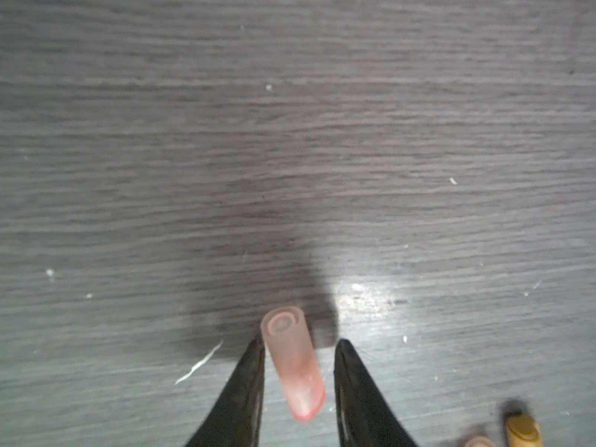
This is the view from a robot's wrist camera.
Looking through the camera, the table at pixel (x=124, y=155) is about 7.3 cm away.
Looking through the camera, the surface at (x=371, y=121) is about 7.9 cm away.
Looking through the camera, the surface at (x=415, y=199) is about 8.9 cm away.
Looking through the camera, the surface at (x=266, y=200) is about 8.2 cm away.
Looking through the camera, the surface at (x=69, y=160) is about 7.1 cm away.
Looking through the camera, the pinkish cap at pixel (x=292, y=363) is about 8.6 cm away.
